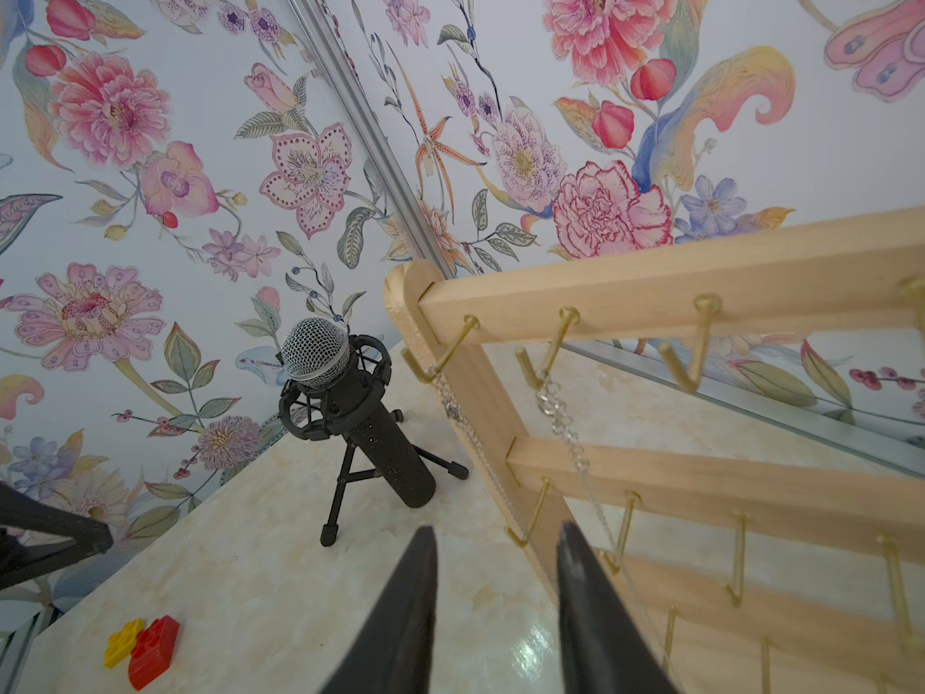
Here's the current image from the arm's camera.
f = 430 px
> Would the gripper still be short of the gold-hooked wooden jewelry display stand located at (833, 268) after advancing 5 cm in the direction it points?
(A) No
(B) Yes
(A) No
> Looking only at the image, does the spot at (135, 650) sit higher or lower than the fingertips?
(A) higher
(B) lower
(B) lower
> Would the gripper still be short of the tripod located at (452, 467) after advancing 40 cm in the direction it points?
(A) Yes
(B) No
(B) No
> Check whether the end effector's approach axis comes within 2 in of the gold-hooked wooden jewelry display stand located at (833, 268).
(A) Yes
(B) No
(B) No
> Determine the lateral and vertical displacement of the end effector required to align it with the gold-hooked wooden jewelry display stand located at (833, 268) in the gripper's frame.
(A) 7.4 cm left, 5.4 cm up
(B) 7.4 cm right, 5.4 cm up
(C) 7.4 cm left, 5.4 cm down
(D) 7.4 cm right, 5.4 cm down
(B) 7.4 cm right, 5.4 cm up
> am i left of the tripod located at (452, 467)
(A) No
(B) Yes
(A) No
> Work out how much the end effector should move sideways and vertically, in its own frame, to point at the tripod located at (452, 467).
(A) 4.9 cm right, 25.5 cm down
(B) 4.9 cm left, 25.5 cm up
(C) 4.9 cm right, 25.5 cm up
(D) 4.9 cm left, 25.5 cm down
(D) 4.9 cm left, 25.5 cm down
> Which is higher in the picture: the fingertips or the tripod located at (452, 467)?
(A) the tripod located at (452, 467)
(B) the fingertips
(A) the tripod located at (452, 467)
